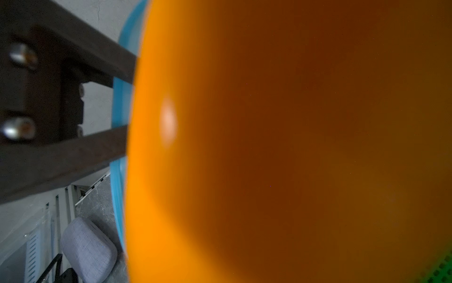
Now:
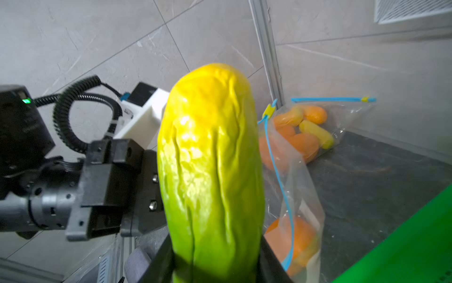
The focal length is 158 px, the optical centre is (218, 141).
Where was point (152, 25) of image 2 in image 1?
out of view
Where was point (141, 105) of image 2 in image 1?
out of view
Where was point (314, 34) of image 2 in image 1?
out of view
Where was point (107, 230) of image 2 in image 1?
moved
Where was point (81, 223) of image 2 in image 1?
moved
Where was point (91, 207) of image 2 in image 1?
moved
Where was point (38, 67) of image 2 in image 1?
out of view
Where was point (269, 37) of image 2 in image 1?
out of view
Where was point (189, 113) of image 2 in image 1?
moved
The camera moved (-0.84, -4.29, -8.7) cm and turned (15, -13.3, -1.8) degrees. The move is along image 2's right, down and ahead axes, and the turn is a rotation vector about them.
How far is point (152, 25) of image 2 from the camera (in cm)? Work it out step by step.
Match in image 1: out of view, so can't triangulate
Depth: about 41.1 cm
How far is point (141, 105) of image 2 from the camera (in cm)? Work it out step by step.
Match in image 1: out of view, so can't triangulate
Depth: about 16.5 cm
